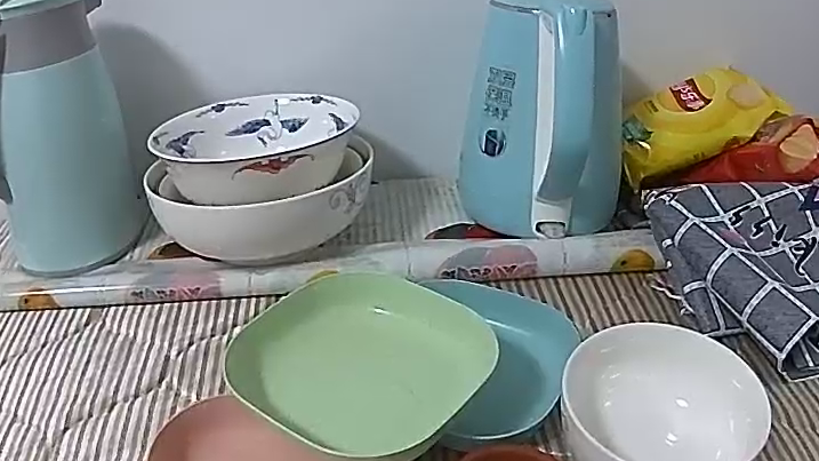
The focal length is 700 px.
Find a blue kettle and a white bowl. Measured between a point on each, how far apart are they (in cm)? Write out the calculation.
Blue kettle: at (544, 112), depth ≈ 52.8 cm
White bowl: at (664, 416), depth ≈ 42.5 cm
Difference in the image plane ≈ 22.9 cm
Depth difference = 52.8 − 42.5 = 10.3 cm
Total distance = √(difference in the image plane² + depth difference²) = √(22.9² + 10.3²) = 25.1 cm
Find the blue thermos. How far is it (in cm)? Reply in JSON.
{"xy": [59, 132], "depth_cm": 48.2}
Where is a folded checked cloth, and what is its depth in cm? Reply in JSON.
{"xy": [813, 261], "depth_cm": 53.9}
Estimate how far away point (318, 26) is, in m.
0.612
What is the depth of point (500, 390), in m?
0.456
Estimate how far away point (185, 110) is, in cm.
62.8
